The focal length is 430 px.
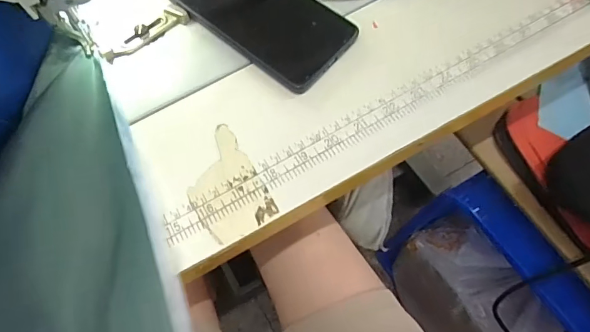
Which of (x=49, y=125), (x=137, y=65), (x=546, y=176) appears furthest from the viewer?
(x=546, y=176)

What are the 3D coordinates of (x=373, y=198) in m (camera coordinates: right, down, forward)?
(0.087, 0.036, 0.511)

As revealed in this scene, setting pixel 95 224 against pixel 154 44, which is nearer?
pixel 95 224

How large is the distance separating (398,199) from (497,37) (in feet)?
2.126

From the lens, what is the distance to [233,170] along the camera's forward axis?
1.014 ft

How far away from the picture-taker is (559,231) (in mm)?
531

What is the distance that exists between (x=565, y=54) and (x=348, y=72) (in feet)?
0.500

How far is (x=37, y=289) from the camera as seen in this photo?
0.260 metres

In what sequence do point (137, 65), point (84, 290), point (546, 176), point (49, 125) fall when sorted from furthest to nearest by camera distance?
1. point (546, 176)
2. point (137, 65)
3. point (49, 125)
4. point (84, 290)

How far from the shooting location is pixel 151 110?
1.067 feet

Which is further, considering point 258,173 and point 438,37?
point 438,37

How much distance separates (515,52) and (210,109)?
23.6 cm

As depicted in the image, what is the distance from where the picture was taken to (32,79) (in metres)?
0.301

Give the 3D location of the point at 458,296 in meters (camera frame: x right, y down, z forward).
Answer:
(0.254, 0.205, 0.740)

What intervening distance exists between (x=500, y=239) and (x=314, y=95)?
0.358 m

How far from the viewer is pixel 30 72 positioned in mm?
295

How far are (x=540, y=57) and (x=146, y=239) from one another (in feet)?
1.019

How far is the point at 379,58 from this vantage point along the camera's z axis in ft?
1.141

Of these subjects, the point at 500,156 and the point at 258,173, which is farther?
the point at 500,156

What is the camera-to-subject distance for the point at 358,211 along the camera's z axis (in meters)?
0.520

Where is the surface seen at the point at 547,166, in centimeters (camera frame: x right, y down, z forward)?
(29.2, -0.2, 55.1)

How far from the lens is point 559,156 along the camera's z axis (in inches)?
21.66

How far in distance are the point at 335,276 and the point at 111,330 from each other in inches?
9.95
